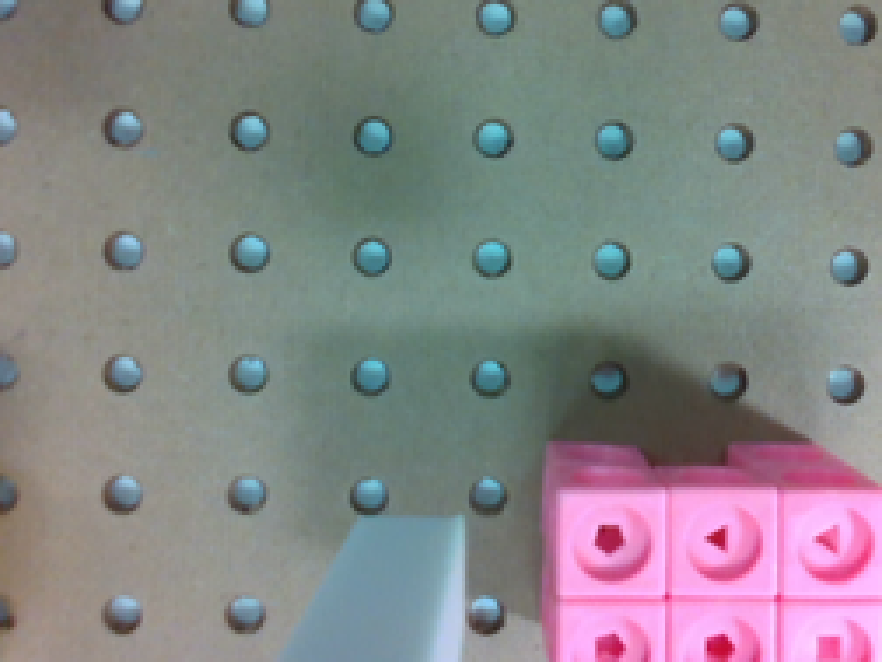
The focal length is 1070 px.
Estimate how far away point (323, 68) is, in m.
0.22
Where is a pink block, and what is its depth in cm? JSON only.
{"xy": [722, 520], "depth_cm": 19.1}
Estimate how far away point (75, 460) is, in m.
0.23
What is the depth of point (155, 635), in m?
0.23
